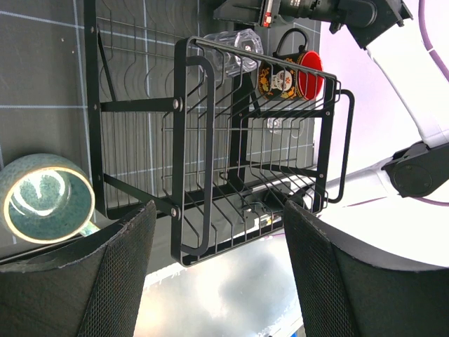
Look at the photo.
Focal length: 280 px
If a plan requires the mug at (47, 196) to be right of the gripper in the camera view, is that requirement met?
no
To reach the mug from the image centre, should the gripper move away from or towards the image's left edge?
towards
